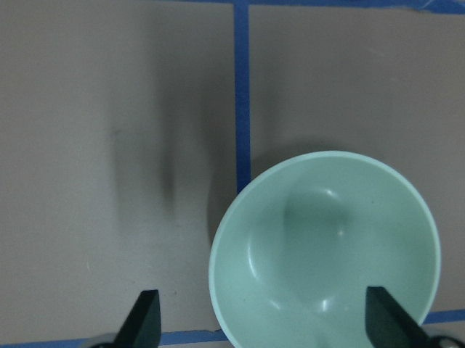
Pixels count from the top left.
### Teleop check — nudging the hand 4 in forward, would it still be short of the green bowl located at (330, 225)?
No

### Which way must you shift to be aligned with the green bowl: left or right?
Right

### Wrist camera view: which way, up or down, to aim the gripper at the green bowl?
Up

